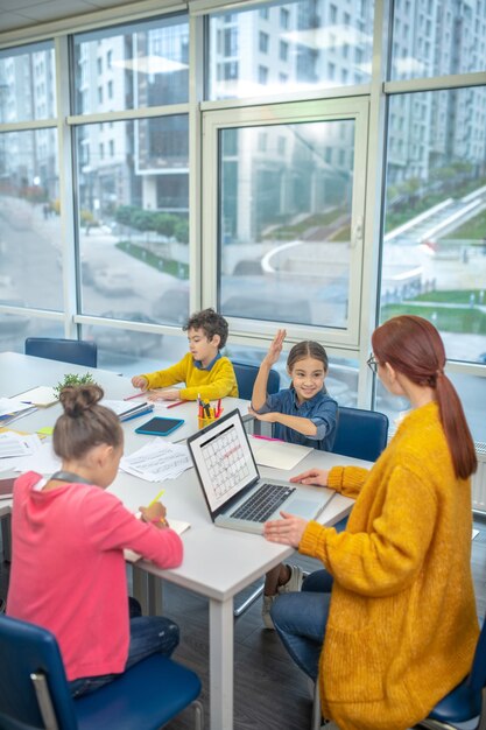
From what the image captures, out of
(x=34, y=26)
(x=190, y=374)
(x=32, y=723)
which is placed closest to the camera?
(x=32, y=723)

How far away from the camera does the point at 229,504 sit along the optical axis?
212 cm

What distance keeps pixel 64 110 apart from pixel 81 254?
3.87ft

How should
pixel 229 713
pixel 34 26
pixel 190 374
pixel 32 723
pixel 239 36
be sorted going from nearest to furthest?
pixel 32 723, pixel 229 713, pixel 190 374, pixel 239 36, pixel 34 26

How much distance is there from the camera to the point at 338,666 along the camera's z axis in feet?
5.70

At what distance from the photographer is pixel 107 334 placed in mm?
5688

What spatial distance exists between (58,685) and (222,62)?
14.1ft

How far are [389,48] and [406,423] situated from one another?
303 centimetres

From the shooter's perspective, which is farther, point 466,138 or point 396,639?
point 466,138

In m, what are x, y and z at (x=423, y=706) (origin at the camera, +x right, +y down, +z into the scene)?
(0.45, 0.85, 1.66)

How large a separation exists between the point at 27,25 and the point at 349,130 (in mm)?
3014

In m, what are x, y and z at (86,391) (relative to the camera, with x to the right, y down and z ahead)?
(-0.42, 0.07, 1.81)

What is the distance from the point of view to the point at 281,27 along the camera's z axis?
437 cm

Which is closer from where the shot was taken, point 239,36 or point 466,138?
point 466,138

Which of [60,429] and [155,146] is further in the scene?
[155,146]

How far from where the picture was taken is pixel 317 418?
8.88 ft

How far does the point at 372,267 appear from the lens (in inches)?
164

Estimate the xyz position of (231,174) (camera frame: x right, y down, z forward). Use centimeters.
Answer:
(-8, -135, 475)

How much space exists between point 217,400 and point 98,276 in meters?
2.78

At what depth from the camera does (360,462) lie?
101 inches

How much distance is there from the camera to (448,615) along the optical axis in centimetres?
172

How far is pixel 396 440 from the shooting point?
1755 millimetres

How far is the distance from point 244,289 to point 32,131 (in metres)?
2.54
